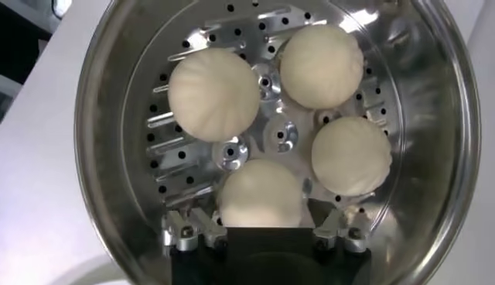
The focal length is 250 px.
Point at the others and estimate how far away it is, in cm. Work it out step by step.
Location: (213, 93)
Edges: (196, 52), (231, 137)
Size in the image = √((231 - 196)² + (137 - 52)²) = 92 px
Real size ≈ 6.9 cm
Distance = focal length · real size / size in the image = 250 · 6.9 / 92 = 18.8 cm
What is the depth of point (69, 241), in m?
0.34
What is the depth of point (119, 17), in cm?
15.1
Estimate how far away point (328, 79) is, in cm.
21.0
